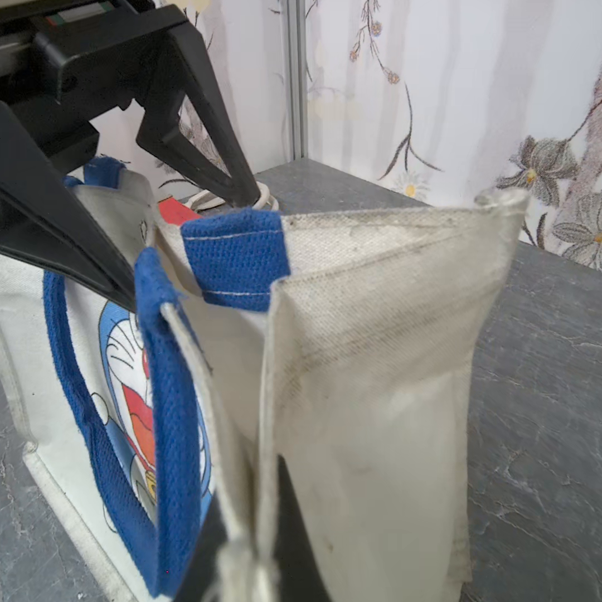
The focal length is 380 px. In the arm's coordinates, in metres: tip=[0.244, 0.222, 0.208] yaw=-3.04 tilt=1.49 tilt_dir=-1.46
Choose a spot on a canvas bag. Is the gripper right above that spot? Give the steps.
Canvas bag: at (309, 322)
Where the gripper would land: (251, 485)
Offset right in the image ≈ 0.019 m
Offset up in the image ≈ 0.027 m
Image right, in the arm's axes = (cos(yaw), sin(yaw)) = (cos(-3.04), sin(-3.04)) = (-0.995, -0.101)
Image up, in the arm's axes = (-sin(yaw), cos(yaw)) = (0.101, -0.995)
Move = offset right · image right + offset up · image up = 0.019 · (-0.995, -0.101) + 0.027 · (0.101, -0.995) = (-0.016, -0.029) m
Target = tip + move = (0.244, 0.222) + (-0.016, -0.029) = (0.228, 0.193) m
Length of the move = √((-0.016)² + (-0.029)²) = 0.033 m
Lined up (within 0.02 m)? 0.033 ≥ 0.02, so no
